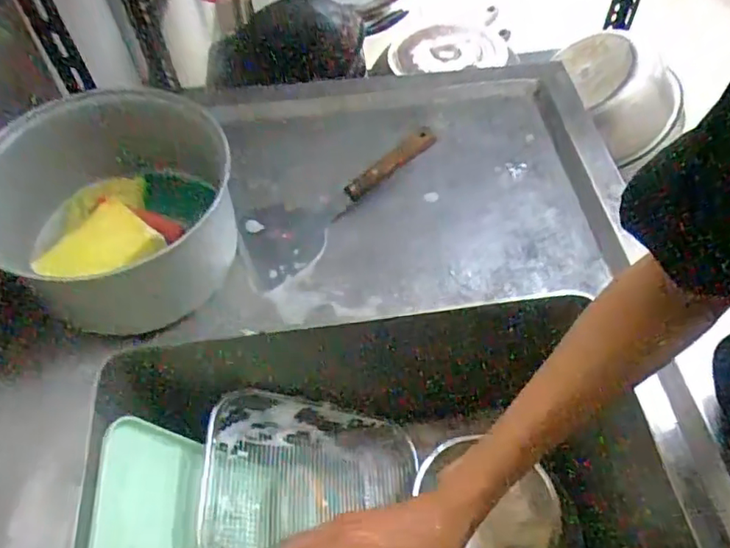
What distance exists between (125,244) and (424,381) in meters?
0.38

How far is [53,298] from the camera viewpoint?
53.7 centimetres

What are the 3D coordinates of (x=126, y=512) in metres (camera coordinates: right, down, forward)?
(-0.242, 0.241, 0.584)

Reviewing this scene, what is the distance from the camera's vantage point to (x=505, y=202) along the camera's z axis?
2.190 ft

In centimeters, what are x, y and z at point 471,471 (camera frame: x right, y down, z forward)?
(7.1, 13.3, 38.8)

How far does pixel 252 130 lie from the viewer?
2.432ft

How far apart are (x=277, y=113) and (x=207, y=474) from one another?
45.3cm

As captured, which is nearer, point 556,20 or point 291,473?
point 291,473

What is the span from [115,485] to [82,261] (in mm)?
227

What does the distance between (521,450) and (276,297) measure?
31.3 cm

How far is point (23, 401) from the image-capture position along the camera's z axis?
537mm

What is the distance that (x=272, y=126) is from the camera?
29.51 inches

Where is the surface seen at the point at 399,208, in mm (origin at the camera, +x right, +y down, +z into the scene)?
(40, -75, 664)

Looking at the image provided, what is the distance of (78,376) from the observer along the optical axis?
1.834 feet

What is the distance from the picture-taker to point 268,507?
70.5cm

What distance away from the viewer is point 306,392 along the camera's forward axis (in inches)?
27.90

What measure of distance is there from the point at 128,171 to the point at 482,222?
397 millimetres

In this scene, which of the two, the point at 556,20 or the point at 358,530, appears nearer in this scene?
the point at 358,530

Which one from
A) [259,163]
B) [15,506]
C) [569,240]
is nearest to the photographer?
[15,506]

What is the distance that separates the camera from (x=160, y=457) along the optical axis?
0.62 metres

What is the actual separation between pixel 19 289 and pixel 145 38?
2.518ft

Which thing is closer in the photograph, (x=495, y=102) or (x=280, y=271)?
(x=280, y=271)

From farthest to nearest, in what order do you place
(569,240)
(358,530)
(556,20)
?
(556,20)
(569,240)
(358,530)
